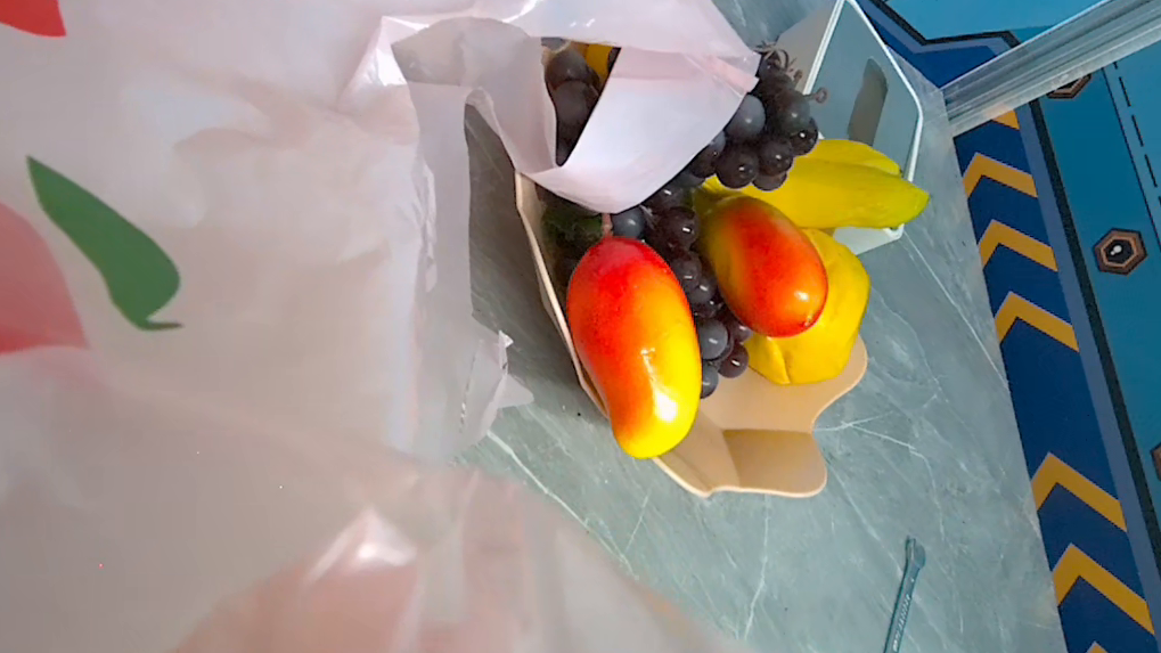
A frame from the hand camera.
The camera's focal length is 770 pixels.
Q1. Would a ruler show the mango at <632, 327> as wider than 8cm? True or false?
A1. false

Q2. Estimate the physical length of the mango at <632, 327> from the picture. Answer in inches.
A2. 3.1in

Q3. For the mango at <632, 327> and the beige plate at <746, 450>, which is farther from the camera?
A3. the beige plate

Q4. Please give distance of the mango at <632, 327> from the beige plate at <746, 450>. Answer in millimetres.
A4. 138mm

